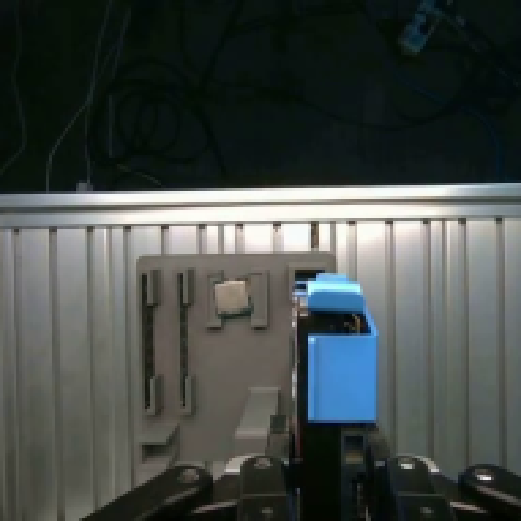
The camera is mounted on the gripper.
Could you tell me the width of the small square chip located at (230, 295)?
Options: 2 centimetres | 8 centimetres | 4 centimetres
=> 4 centimetres
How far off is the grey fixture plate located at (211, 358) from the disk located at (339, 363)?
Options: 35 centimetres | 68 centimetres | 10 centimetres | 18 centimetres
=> 35 centimetres
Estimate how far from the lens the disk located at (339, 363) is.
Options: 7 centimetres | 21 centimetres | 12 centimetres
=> 12 centimetres
